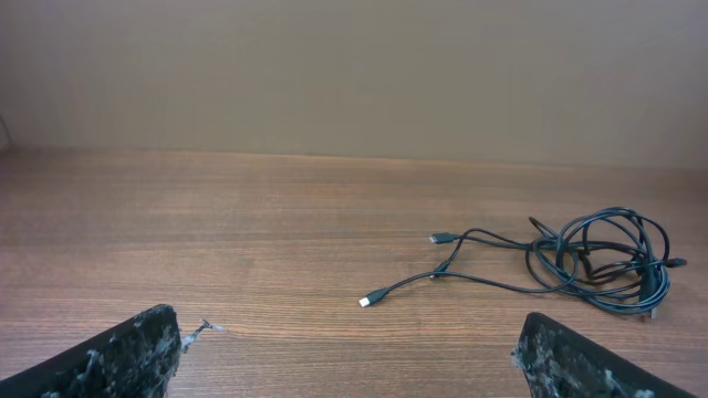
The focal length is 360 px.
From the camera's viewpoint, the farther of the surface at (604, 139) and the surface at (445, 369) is the surface at (604, 139).
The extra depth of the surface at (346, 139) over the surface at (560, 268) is 24.9cm.
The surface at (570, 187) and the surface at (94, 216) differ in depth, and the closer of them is the surface at (94, 216).
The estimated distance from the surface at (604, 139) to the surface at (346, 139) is 45.0cm.
